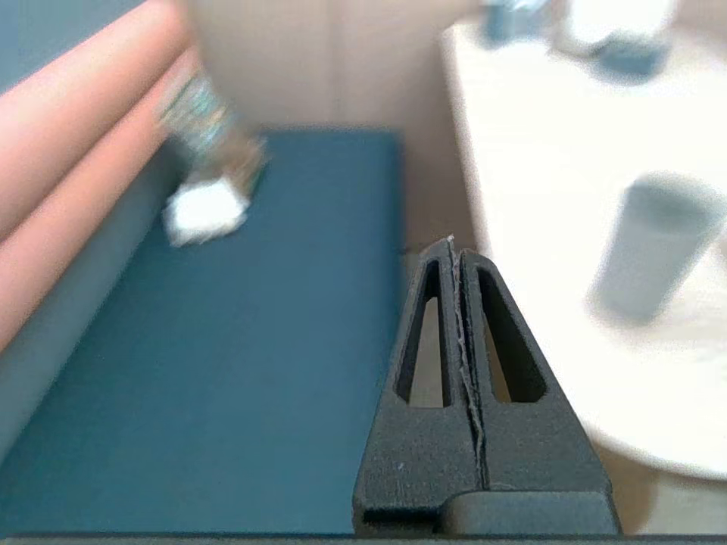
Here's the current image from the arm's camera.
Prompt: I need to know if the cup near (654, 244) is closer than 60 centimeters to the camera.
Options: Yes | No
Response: Yes

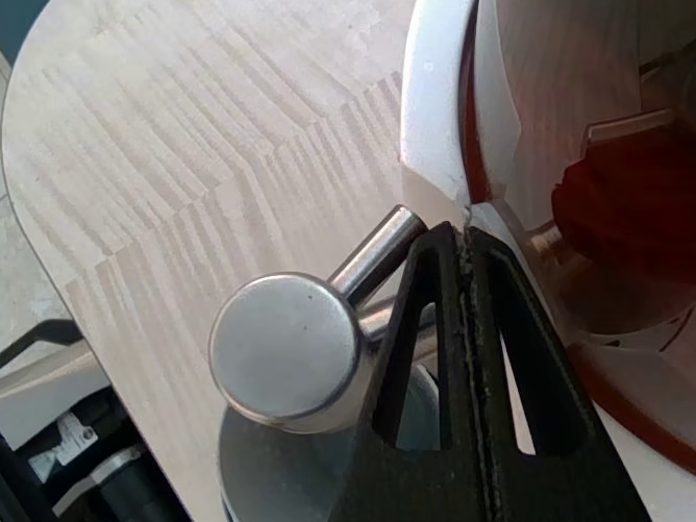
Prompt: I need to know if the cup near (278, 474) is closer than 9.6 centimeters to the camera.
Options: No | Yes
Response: No

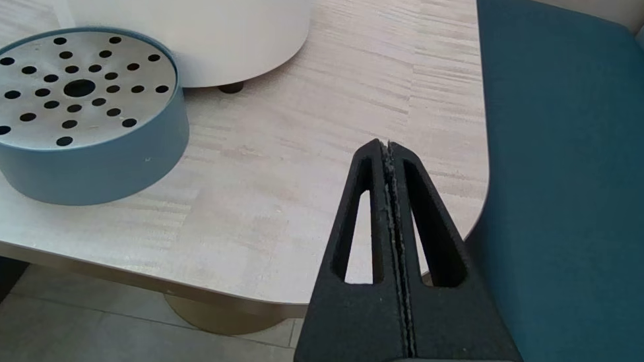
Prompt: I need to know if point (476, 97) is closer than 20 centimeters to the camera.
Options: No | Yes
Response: No

